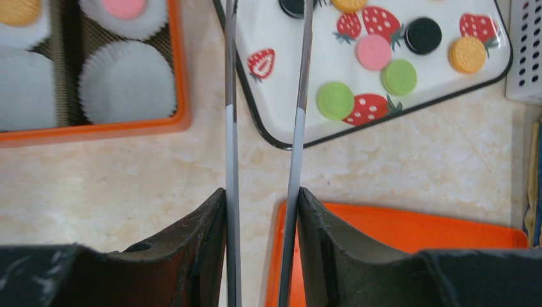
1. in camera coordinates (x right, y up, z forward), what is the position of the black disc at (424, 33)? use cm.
(19.2, 15.2, 34.3)
